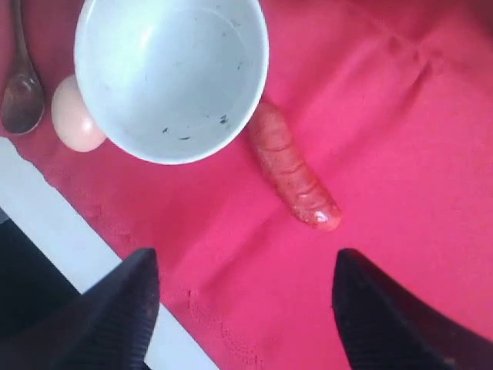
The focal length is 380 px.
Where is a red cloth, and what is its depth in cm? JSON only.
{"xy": [380, 84], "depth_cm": 23.8}
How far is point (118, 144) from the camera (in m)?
0.242
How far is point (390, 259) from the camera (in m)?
0.251
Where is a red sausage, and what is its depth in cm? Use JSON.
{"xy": [300, 188], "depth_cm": 23.8}
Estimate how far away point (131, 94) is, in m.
0.270
